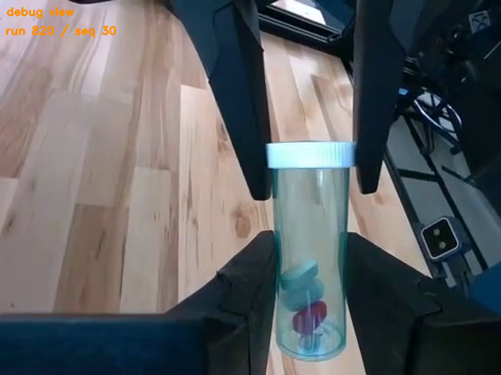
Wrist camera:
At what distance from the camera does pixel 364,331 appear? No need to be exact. 8cm
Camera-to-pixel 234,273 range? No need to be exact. 8cm
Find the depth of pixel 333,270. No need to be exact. 9cm
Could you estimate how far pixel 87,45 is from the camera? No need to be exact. 43cm
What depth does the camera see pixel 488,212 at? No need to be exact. 213cm
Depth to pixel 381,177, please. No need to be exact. 49cm
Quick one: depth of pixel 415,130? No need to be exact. 238cm
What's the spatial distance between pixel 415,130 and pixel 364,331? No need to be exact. 263cm
